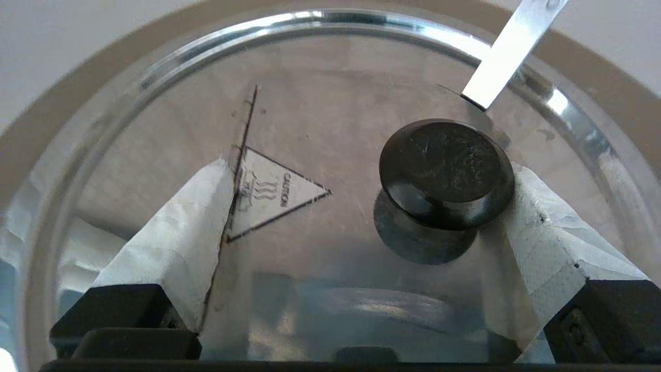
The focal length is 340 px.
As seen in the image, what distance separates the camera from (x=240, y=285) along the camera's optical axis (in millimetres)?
122

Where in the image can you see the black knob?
(447, 171)

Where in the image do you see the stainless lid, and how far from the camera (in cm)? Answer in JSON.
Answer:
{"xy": [320, 129], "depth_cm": 15.8}

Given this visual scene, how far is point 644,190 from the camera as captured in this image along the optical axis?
13.7 centimetres

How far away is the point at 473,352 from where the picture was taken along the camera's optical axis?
11.3cm

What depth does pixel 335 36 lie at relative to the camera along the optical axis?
18.2 centimetres

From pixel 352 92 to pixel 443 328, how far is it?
0.11 meters

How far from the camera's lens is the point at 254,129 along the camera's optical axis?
15.6cm

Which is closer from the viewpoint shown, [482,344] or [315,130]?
[482,344]

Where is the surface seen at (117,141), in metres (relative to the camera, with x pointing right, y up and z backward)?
(-0.093, 0.022, -0.145)

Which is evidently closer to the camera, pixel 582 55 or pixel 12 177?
pixel 12 177

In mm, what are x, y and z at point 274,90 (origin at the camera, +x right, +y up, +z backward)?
(-28, 50, -168)

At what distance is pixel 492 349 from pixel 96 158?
0.17 metres

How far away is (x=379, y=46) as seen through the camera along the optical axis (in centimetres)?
18.0

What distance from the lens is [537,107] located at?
0.539ft

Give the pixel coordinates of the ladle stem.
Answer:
(509, 49)

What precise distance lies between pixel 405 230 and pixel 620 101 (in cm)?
13.5

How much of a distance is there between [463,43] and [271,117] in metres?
0.11

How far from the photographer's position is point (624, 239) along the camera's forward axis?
0.13 metres
